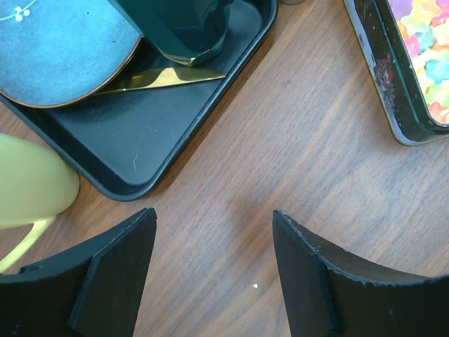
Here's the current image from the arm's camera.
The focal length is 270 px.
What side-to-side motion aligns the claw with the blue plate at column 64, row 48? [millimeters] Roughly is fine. 166 millimetres left.
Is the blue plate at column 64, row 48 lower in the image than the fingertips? No.
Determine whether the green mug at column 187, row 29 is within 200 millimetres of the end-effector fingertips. Yes.
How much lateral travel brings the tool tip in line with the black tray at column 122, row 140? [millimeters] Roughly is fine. 98 millimetres left.
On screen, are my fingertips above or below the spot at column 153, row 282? Above.
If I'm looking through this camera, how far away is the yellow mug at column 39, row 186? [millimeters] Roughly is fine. 227 millimetres.
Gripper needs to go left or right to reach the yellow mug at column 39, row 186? Left.
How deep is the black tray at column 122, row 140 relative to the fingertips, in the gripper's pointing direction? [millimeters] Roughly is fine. 126 millimetres.
